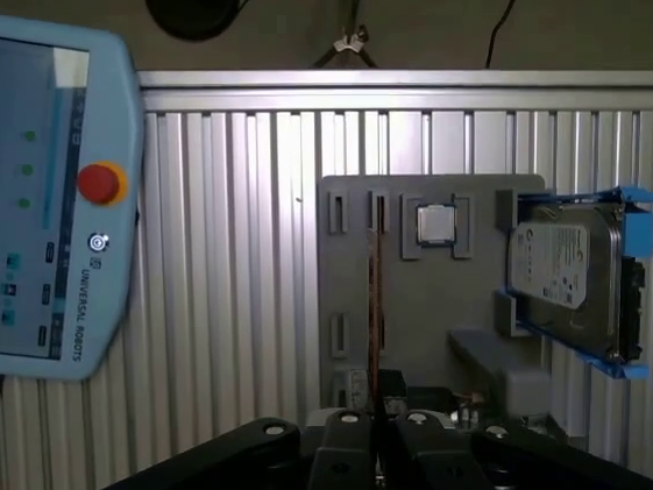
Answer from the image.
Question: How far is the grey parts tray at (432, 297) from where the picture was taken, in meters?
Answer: 0.419m

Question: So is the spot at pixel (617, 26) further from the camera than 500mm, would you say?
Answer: yes

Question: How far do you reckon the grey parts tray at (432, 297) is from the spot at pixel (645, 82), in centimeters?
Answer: 28.1cm

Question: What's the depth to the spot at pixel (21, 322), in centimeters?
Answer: 39.2cm

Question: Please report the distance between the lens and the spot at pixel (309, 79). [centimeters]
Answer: 40.7cm

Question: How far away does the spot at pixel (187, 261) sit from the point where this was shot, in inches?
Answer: 16.5in

